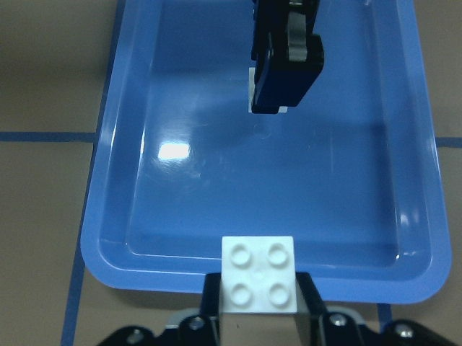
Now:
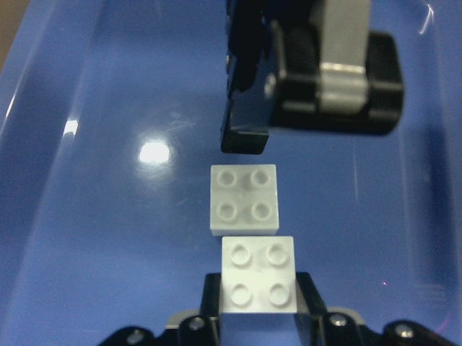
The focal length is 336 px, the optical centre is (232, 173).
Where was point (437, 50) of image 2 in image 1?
[373, 16]
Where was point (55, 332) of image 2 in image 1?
[163, 184]
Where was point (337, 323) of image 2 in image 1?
on the gripper
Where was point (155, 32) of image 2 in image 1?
[197, 18]
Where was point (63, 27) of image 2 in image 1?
[145, 17]
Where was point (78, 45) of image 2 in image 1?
[152, 28]
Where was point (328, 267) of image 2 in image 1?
[313, 139]
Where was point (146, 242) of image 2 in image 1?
[208, 135]
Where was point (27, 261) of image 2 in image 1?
[141, 150]
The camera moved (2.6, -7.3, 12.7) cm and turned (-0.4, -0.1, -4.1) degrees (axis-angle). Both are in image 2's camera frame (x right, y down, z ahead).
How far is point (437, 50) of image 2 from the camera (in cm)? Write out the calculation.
In image 1: (373, 16)
Lens distortion: small
With the camera's turn undone = (373, 16) rotated by (0.4, 0.1, 4.1) degrees = (385, 24)
Disparity in x = 385 - 437 = -52 px
Pixels from centre = 385 - 232 = 153 px
Depth = (focal length * move right - pixels from centre * move ahead) / disparity = (336 * 2.6 - 153 * 12.7) / (-52) = (873.6 - 1943.1) / (-52) = -1069.5 / (-52) = 20.6 cm
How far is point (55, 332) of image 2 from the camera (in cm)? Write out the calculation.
In image 1: (163, 184)
Lens distortion: small
With the camera's turn undone = (163, 184) rotated by (0.4, 0.1, 4.1) degrees = (163, 177)
Disparity in y = 177 - 332 = -155 px
Pixels from centre = 177 - 173 = 4 px
Depth = (focal length * move down - pixels from centre * move ahead) / disparity = (336 * (-7.3) - 4 * 12.7) / (-155) = (-2452.8 - 50.8) / (-155) = -2503.6 / (-155) = 16.2 cm
